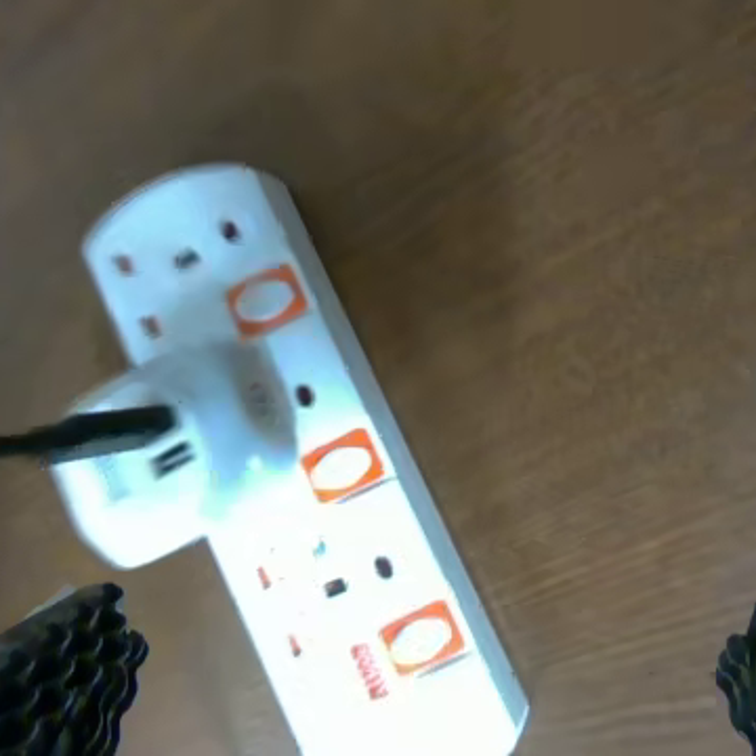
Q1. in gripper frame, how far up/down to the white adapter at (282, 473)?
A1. 3.3 cm down.

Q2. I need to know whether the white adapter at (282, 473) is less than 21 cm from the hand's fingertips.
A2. Yes.

